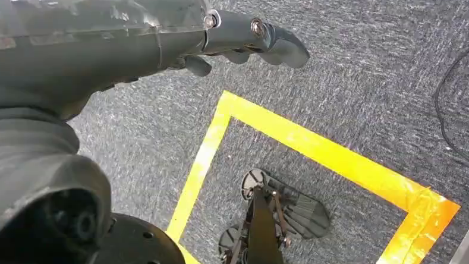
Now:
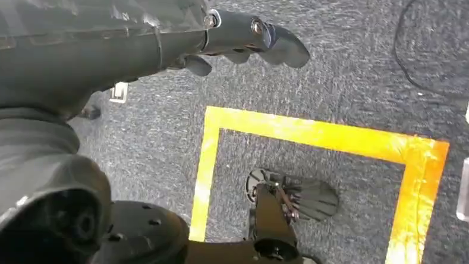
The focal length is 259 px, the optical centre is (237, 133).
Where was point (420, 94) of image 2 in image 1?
[448, 148]
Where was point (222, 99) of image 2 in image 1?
[241, 87]
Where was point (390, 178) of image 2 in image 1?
[388, 220]
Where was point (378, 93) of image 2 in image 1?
[404, 134]
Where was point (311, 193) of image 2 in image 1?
[304, 210]
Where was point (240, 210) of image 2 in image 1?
[230, 202]
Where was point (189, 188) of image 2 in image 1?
[185, 165]
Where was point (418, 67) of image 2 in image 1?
[456, 120]
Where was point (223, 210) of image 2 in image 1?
[214, 197]
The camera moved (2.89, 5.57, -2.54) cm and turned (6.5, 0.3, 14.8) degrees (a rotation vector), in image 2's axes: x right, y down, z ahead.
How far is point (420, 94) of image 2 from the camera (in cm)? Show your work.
Same point in image 1: (448, 148)
Lens distortion: small
With the camera's turn undone = (448, 148) rotated by (-6.5, -0.3, -14.8) degrees = (447, 123)
Shift in y = 123 − 94 = 29 px
Pixels from centre = 123 − 133 = -10 px
Depth = (focal length × move down − pixels from centre × move ahead) ÷ shift = (259 × 5.57 − (-10) × (-2.54)) ÷ 29 = (1442.63 − 25.4) ÷ 29 = 1417.23 ÷ 29 = 48.9 cm
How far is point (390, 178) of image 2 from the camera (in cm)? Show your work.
Same point in image 1: (388, 220)
Lens distortion: small
With the camera's turn undone = (388, 220) rotated by (-6.5, -0.3, -14.8) degrees = (413, 210)
Shift in y = 210 − 178 = 32 px
Pixels from centre = 210 − 133 = 77 px
Depth = (focal length × move down − pixels from centre × move ahead) ÷ shift = (259 × 5.57 − 77 × (-2.54)) ÷ 32 = (1442.63 − (-195.58)) ÷ 32 = 1638.21 ÷ 32 = 51.2 cm
